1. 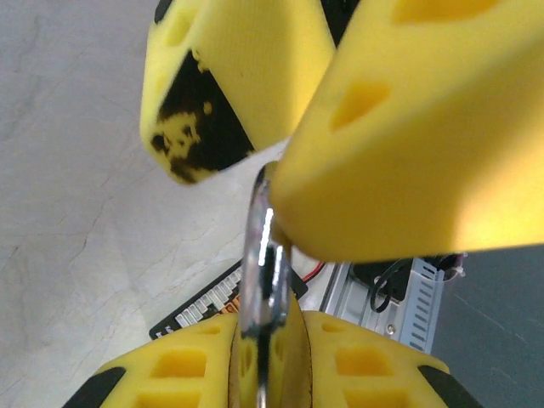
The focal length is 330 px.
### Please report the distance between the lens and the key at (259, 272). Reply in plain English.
5.3 cm or so.

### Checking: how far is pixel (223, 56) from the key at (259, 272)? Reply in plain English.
Looks like 4.2 cm.

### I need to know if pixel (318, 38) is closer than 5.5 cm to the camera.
No.

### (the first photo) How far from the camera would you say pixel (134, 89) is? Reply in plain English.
I'd say 40.1 cm.

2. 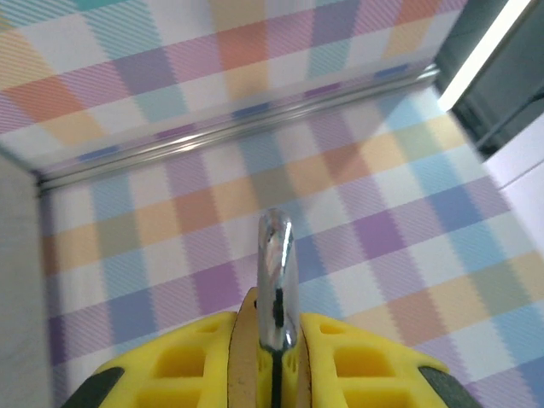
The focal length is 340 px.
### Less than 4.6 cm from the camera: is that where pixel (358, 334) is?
No.

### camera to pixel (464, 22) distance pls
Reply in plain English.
It's 301.3 cm away.

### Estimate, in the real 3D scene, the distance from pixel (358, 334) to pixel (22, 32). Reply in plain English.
About 58.4 cm, straight-line.

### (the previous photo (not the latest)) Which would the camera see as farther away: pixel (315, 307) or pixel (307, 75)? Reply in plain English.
Pixel (315, 307) lies farther out.

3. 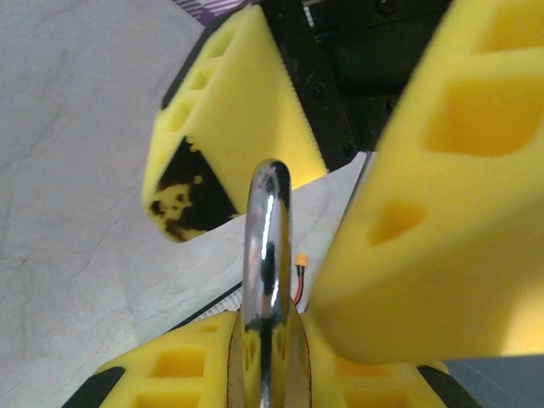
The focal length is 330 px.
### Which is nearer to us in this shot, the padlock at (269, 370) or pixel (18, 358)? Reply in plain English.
The padlock at (269, 370) is nearer.

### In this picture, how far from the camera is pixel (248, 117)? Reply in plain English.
The camera is 9.2 cm from pixel (248, 117).

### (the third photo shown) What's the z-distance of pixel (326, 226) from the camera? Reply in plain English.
Around 50.6 cm.

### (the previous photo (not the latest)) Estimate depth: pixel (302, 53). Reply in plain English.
Estimated at 66.4 cm.

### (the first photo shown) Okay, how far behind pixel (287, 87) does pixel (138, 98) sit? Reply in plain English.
by 31.8 cm

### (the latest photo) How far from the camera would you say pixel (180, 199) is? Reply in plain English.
Its depth is about 8.3 cm.

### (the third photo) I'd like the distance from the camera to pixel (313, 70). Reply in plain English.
Estimated at 10.8 cm.

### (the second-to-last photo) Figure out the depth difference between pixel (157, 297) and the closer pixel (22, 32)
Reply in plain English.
Pixel (157, 297) is 21.8 cm farther back.

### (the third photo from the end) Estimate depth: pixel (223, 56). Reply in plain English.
6.5 cm from the camera.

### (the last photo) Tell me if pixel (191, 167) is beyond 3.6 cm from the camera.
Yes.

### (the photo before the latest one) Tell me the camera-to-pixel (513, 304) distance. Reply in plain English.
Pixel (513, 304) sits about 64.9 cm away.

